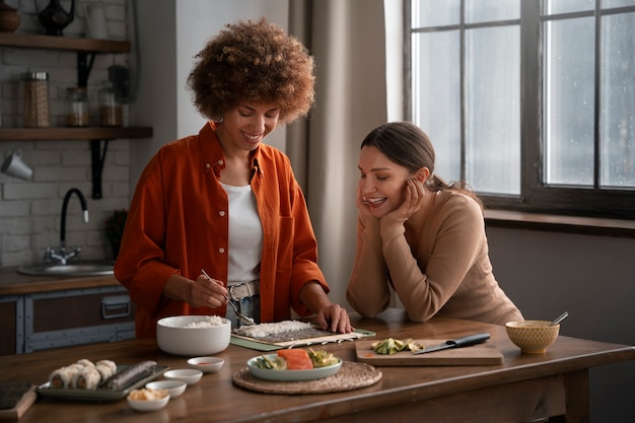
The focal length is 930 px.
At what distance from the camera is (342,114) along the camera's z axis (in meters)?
4.11

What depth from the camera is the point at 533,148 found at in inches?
147

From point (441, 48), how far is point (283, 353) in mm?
2489

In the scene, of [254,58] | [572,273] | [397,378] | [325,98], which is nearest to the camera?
[397,378]

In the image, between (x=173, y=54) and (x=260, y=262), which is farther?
(x=173, y=54)

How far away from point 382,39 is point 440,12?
312 millimetres

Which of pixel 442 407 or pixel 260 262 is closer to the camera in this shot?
pixel 442 407

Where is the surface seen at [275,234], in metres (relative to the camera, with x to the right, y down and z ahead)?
(-0.12, 0.07, 2.74)

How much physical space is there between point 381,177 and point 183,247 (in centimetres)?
60

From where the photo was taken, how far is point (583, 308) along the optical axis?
3297mm

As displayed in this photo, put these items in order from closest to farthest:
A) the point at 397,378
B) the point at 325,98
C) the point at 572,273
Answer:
the point at 397,378 < the point at 572,273 < the point at 325,98

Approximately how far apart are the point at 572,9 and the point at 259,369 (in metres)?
2.30

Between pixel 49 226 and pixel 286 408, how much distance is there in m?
2.85

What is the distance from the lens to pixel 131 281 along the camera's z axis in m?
2.56

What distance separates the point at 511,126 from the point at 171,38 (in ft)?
5.03

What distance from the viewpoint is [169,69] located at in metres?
4.16

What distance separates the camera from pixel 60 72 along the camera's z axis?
14.1ft

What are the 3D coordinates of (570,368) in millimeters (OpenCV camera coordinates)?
(576, 358, 2107)

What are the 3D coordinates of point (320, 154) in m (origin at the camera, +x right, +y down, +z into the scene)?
(0.01, -0.25, 4.09)

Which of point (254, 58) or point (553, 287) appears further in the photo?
point (553, 287)

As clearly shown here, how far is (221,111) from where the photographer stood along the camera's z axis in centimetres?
267

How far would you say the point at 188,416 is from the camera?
1.66m

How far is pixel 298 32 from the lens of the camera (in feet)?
13.8
